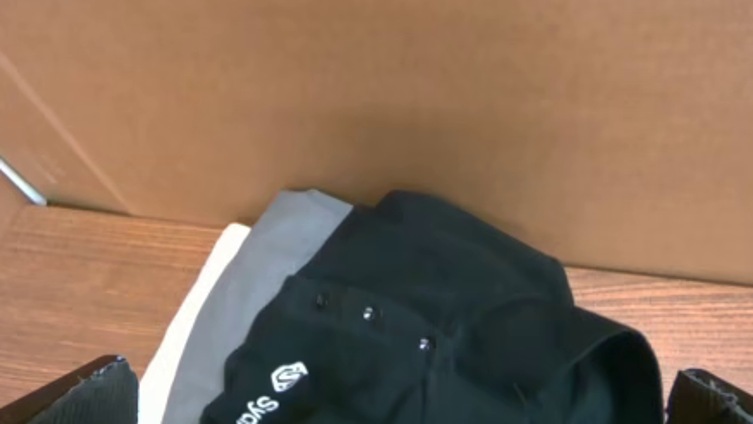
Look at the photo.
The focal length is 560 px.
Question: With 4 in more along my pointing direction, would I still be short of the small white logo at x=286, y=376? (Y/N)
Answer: Y

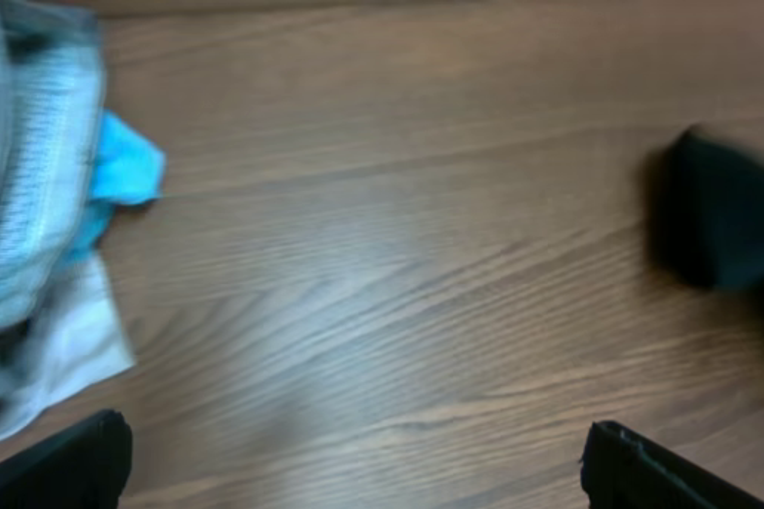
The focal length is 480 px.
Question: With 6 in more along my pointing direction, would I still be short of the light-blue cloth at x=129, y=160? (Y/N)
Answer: Y

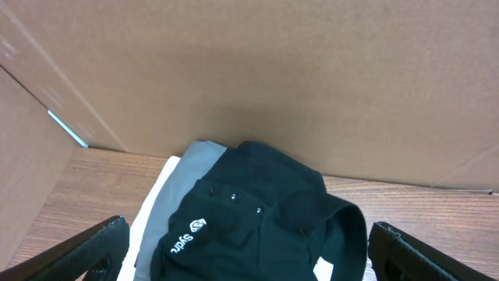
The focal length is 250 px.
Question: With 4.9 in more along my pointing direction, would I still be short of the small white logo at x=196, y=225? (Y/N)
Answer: Y

